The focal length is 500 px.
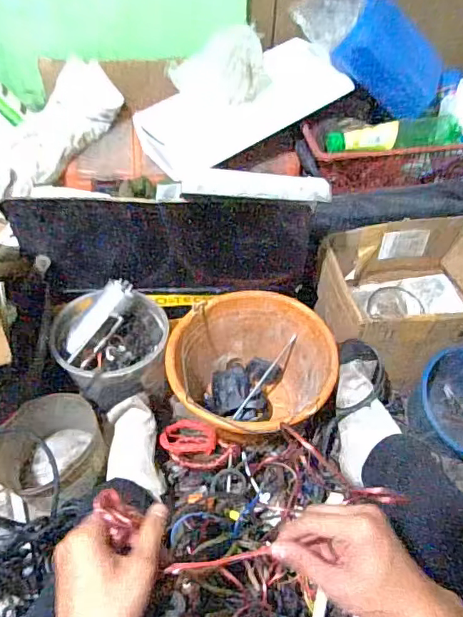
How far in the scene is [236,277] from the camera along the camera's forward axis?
33.47 inches

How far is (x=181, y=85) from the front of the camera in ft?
2.80

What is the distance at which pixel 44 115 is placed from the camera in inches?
35.30

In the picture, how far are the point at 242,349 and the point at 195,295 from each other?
0.432 feet

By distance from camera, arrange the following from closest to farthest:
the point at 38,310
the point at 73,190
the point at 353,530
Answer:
1. the point at 353,530
2. the point at 38,310
3. the point at 73,190

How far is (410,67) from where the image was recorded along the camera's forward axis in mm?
839

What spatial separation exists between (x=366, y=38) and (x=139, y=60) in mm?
369

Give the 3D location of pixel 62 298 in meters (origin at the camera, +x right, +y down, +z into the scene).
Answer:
(-0.258, -0.011, 0.788)

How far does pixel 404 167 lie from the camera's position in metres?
0.88

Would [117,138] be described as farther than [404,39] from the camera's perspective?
Yes

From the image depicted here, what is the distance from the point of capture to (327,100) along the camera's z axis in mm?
858

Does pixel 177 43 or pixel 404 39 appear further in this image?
pixel 177 43

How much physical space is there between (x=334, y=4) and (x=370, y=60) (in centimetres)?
11.4

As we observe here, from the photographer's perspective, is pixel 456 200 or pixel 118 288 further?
pixel 456 200

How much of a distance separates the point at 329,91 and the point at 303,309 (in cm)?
35.9

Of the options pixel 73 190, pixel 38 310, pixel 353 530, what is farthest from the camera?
pixel 73 190

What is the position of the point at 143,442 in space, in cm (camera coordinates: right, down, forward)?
(-13.1, 20.3, 73.9)

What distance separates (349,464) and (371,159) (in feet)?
1.66

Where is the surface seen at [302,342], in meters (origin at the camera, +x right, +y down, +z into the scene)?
(0.122, 0.062, 0.857)

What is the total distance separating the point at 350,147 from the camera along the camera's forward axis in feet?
2.75

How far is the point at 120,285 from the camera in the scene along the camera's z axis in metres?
0.78

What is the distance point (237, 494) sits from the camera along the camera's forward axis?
0.70m

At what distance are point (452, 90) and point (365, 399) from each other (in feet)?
2.02
